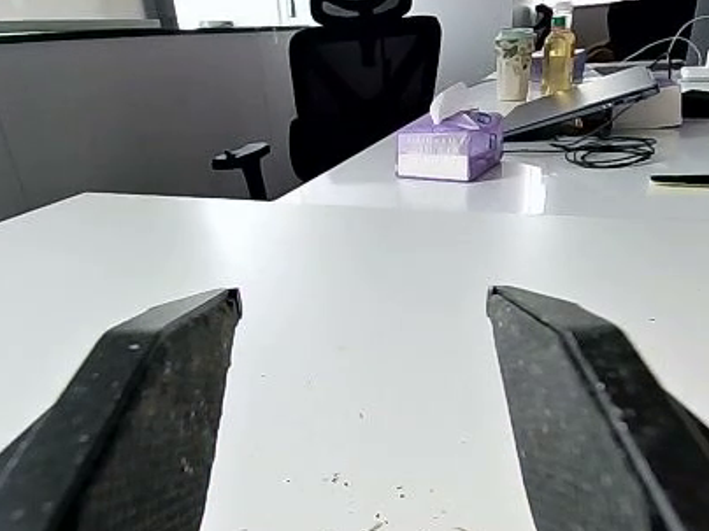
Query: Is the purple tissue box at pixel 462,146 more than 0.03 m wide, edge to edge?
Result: yes
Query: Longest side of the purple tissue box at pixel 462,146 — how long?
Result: about 0.127 m
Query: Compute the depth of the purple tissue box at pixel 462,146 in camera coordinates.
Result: about 0.602 m
